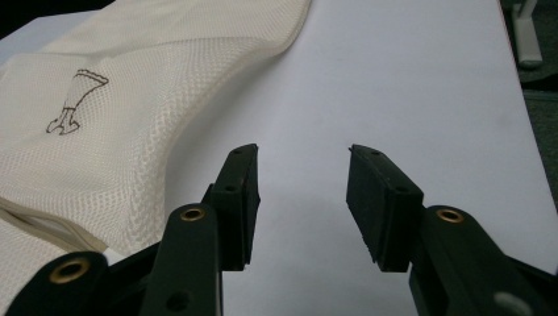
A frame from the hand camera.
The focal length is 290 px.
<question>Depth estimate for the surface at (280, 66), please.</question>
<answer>Somewhere near 10.6 inches.</answer>
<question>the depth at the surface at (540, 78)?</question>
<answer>Its depth is about 42.6 inches.</answer>
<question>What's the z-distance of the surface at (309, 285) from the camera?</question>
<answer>Somewhere near 5.6 inches.</answer>
